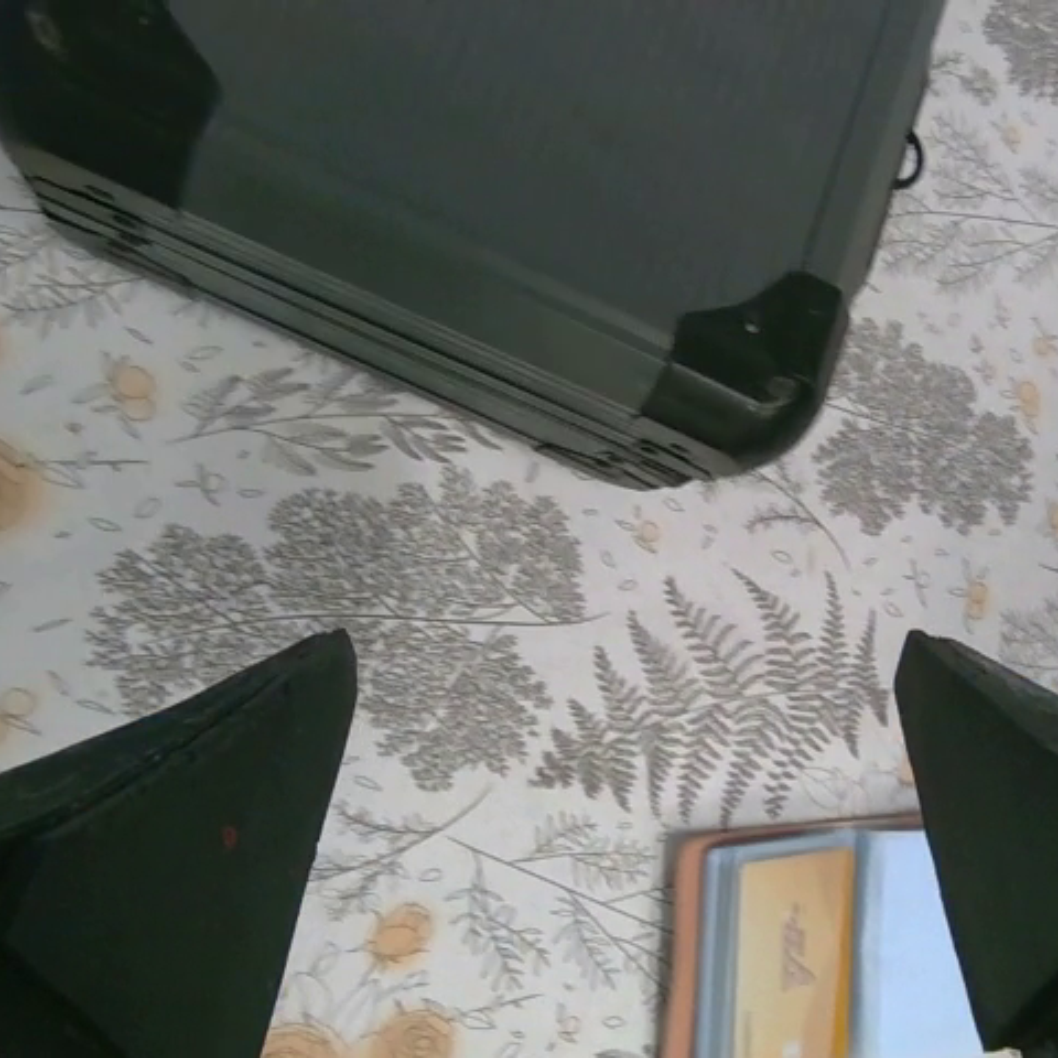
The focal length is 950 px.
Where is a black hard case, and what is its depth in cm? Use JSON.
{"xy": [534, 197], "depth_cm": 22.1}
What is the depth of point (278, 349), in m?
0.30
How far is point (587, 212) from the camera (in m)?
0.23
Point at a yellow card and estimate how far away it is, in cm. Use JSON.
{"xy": [801, 887], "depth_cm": 36.1}
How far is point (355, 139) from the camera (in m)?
0.21
